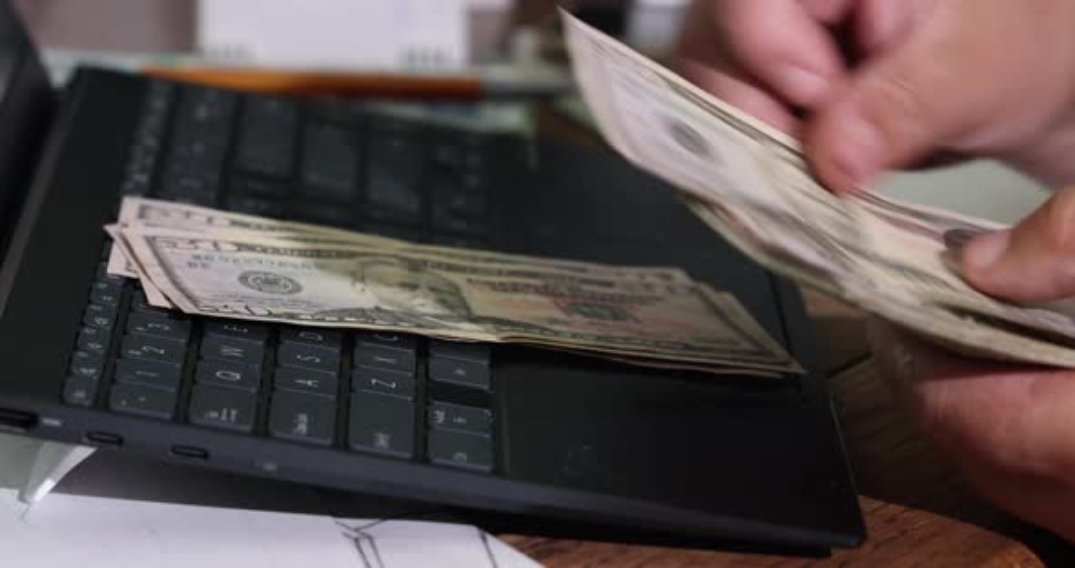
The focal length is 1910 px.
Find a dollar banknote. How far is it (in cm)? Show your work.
Position in the image: (452, 295)
Edge pixels: (124, 246), (797, 366)
Size in pixels = √((797 - 124)² + (366 - 246)²) = 684 px
Actual size ≈ 15.7 cm
Depth = focal length · actual size / size in pixels = 1910 · 15.7 / 684 = 43.8 cm
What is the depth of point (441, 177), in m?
0.514
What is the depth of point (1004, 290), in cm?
40.2
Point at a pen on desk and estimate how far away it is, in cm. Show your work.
Position in the image: (358, 84)
Edge pixels: (143, 70), (565, 88)
Size in pixels = √((565 - 143)² + (88 - 70)²) = 422 px
Actual size ≈ 13.2 cm
Depth = focal length · actual size / size in pixels = 1910 · 13.2 / 422 = 59.7 cm
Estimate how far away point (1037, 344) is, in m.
0.399
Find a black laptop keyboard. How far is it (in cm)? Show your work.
Position in the image: (299, 359)
Edge pixels: (121, 192), (492, 377)
Size in pixels = √((492 - 121)² + (377 - 192)²) = 415 px
Actual size ≈ 9.1 cm
Depth = focal length · actual size / size in pixels = 1910 · 9.1 / 415 = 41.9 cm
